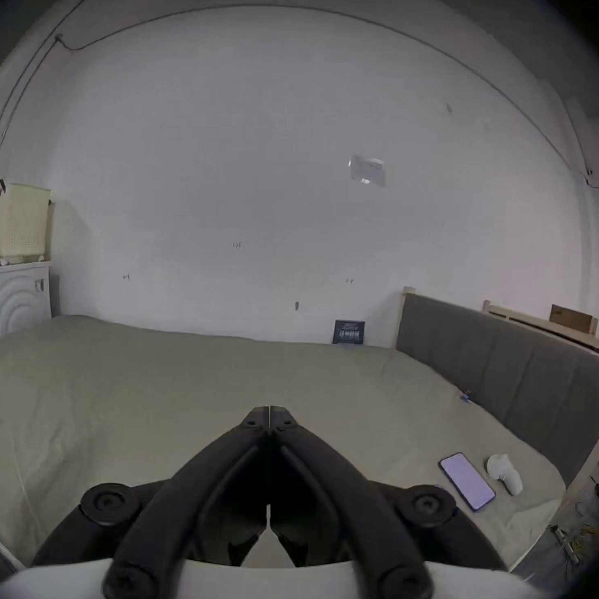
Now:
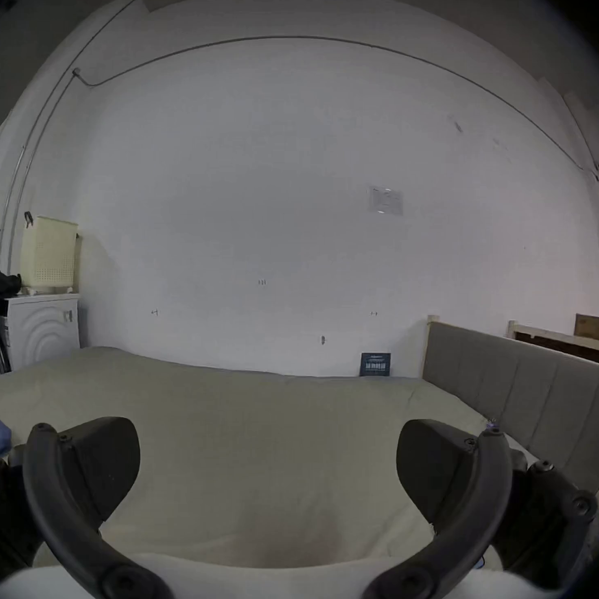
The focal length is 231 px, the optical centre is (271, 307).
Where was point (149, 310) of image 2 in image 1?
[122, 275]
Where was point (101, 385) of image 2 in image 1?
[73, 352]
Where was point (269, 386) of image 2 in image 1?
[242, 350]
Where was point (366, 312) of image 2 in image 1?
[341, 280]
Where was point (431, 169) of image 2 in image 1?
[416, 145]
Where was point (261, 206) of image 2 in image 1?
[239, 169]
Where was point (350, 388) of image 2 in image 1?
[323, 354]
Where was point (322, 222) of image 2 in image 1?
[301, 188]
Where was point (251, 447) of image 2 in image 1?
[222, 410]
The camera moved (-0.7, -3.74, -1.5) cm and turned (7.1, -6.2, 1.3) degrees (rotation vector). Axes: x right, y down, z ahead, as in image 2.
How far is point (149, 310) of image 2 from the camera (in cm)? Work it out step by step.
Match in image 1: (122, 275)
Lens distortion: too large to triangulate
Estimated depth ≈ 126.3 cm
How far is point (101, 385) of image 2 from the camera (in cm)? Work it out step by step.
Match in image 1: (73, 352)
Lens distortion: too large to triangulate
Estimated depth ≈ 74.8 cm
